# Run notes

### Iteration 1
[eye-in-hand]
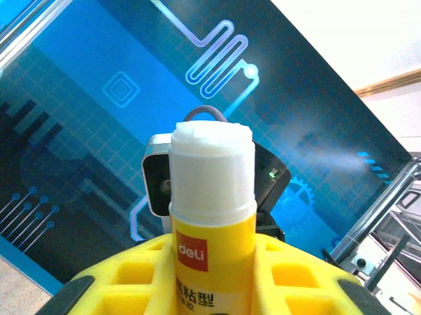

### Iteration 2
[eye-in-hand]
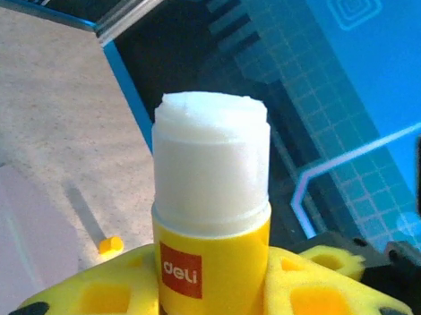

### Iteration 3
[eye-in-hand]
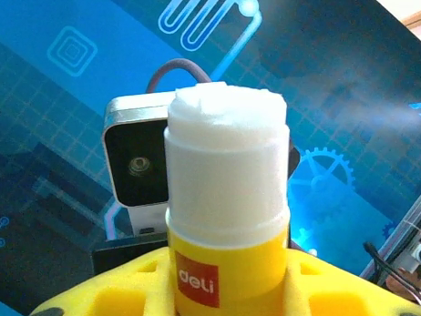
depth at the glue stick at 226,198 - 6.0 centimetres
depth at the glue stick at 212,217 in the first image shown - 6.2 centimetres
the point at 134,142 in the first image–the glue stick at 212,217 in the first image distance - 65.3 centimetres
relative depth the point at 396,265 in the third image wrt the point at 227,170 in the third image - 68.6 centimetres
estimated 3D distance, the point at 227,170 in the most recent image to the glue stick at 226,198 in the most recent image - 0.5 centimetres
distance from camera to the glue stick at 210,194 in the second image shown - 6.2 centimetres
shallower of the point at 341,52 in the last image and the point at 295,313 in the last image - The point at 295,313 in the last image
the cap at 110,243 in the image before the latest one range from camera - 50.3 centimetres
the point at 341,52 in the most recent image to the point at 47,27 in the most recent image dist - 57.9 centimetres
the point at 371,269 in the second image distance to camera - 14.7 centimetres
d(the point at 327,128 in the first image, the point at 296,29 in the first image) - 29.4 centimetres
